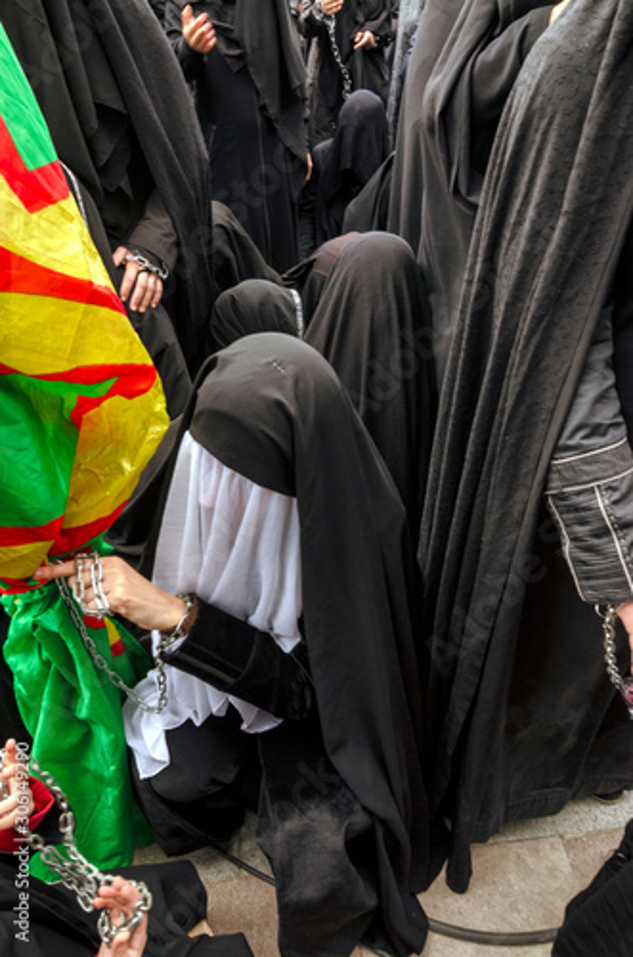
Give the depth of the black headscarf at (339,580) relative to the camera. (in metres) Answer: It's 1.625 metres away.
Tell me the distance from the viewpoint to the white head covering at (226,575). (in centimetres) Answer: Looks like 167.2 centimetres.
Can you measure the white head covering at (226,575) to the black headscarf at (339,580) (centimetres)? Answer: It's about 18.3 centimetres.
